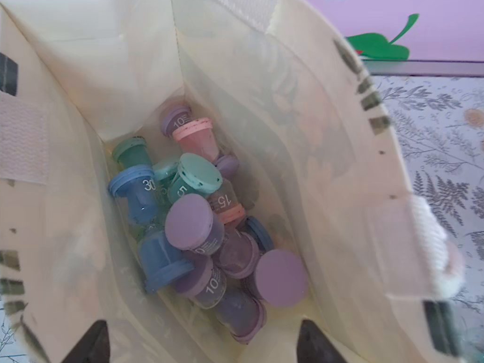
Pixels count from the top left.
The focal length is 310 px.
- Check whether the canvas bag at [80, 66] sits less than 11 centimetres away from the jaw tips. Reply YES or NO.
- NO
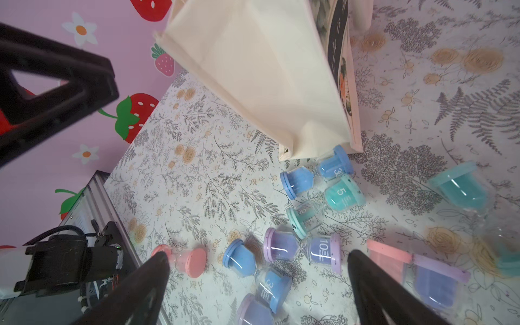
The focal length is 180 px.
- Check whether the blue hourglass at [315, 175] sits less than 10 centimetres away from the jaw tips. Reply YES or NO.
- NO
